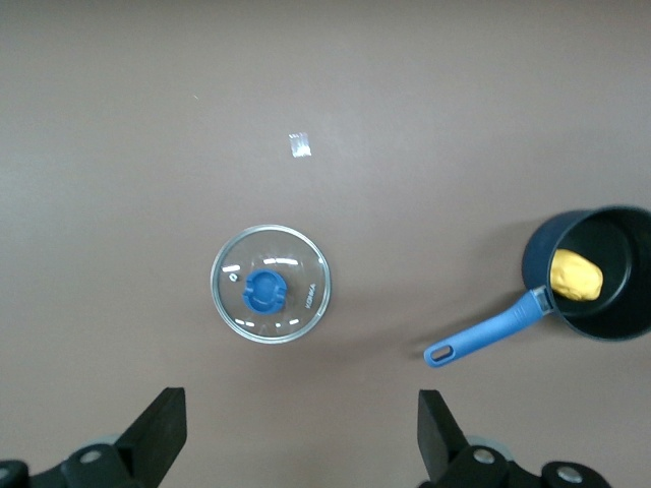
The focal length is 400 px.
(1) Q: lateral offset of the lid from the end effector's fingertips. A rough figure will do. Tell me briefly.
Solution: Estimate: 67 mm to the left.
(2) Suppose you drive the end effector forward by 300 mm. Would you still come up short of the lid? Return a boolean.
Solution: true
